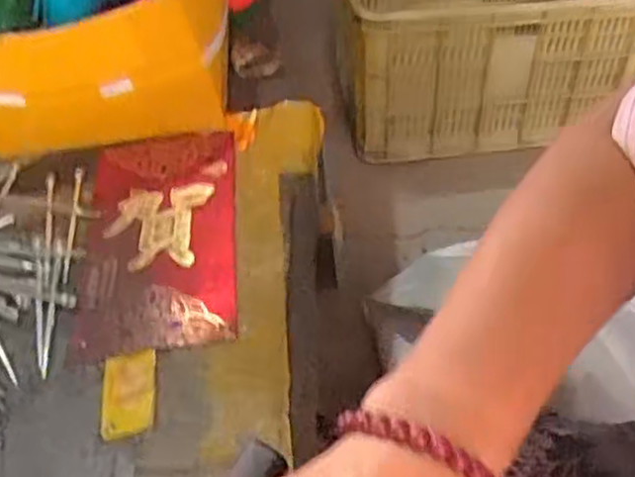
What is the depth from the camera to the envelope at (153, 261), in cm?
42.6
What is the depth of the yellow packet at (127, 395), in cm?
35.4
